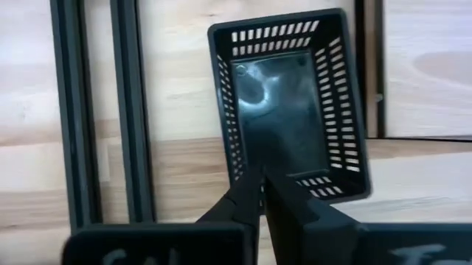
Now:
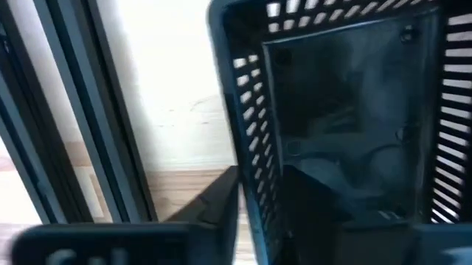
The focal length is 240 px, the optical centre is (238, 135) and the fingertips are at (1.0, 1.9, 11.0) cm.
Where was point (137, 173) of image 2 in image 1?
[147, 143]
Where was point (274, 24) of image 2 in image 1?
[235, 48]
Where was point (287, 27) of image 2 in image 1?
[242, 51]
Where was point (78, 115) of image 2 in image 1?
[120, 101]
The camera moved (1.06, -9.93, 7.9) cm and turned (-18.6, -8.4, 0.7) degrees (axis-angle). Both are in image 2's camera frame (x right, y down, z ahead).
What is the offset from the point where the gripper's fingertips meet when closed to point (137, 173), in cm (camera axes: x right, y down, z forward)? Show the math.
Same point in image 1: (147, 143)
Lens distortion: small
Without the rotation = (147, 143) rotated by (18.6, 8.4, -0.7) degrees = (182, 65)
Shift in y = 65 - 173 = -108 px
Pixels from centre = 65 - 135 = -70 px
Depth = (focal length × move down - pixels from centre × move ahead) / shift = (240 × (-9.93) - (-70) × 7.9) / (-108) = (-2383.2 - (-553)) / (-108) = -1830.2 / (-108) = 16.9 cm
Right of the camera = (x - centre x) × depth / focal length = (137 - 238) × 16.9 / 240 = -7.1 cm
Down from the camera = (y - centre y) × depth / focal length = (173 - 135) × 16.9 / 240 = 2.7 cm
Offset = (right, down, depth) - fingertips = (-7.1, 2.7, 16.9) - (1.0, 1.9, 11.0) = (-8.1, 0.8, 5.9) cm
Would the fingertips close on that exact spot? no
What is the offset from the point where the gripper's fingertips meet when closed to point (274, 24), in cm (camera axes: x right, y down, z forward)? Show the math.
Same point in image 1: (235, 48)
Lens distortion: small
Without the rotation = (235, 48) rotated by (18.6, 8.4, -0.7) degrees = (272, -58)
Shift in y = -58 - 24 = -82 px
Pixels from centre = -58 - 135 = -193 px
Depth = (focal length × move down - pixels from centre × move ahead) / shift = (240 × (-9.93) - (-193) × 7.9) / (-82) = (-2383.2 - (-1524.7)) / (-82) = -858.5 / (-82) = 10.5 cm
Right of the camera = (x - centre x) × depth / focal length = (274 - 238) × 10.5 / 240 = 1.6 cm
Down from the camera = (y - centre y) × depth / focal length = (24 - 135) × 10.5 / 240 = -4.9 cm
Offset = (right, down, depth) - fingertips = (1.6, -4.9, 10.5) - (1.0, 1.9, 11.0) = (0.6, -6.8, -0.5) cm
Would the fingertips close on that exact spot? no
